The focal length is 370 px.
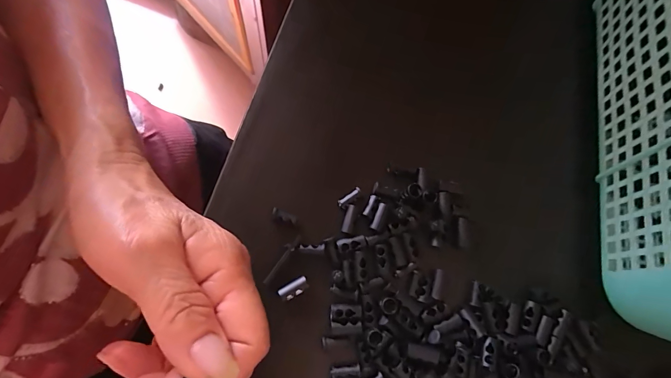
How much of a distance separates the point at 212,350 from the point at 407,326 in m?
0.12

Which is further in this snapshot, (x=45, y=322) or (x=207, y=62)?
(x=207, y=62)

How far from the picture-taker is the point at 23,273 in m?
0.25

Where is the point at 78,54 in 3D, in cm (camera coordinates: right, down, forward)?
(-14.9, -7.8, 21.4)

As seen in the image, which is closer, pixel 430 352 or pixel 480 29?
pixel 430 352

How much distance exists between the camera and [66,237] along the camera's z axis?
27.6 cm

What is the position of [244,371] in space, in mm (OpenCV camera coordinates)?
(-38, 76, 154)

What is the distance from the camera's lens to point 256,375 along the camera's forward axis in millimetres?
213

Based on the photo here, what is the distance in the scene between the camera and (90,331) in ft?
1.00

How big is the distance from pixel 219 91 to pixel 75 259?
1003 millimetres

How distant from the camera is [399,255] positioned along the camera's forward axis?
22.9 centimetres

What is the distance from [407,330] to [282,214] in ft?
0.34

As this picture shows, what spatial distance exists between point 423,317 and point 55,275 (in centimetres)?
26.5

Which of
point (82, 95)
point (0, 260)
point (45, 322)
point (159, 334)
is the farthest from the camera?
point (45, 322)

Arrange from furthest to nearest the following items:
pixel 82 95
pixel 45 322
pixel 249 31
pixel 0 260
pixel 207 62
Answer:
1. pixel 207 62
2. pixel 249 31
3. pixel 45 322
4. pixel 0 260
5. pixel 82 95

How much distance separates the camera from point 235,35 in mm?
818

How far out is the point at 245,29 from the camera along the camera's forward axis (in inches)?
29.24

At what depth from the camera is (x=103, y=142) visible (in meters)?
0.18

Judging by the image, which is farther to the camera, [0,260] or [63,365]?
[63,365]

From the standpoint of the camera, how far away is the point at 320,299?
221 millimetres

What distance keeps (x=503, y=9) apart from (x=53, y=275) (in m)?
0.42

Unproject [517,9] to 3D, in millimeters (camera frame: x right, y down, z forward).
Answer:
(162, -159, 328)

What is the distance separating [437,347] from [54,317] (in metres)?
0.28
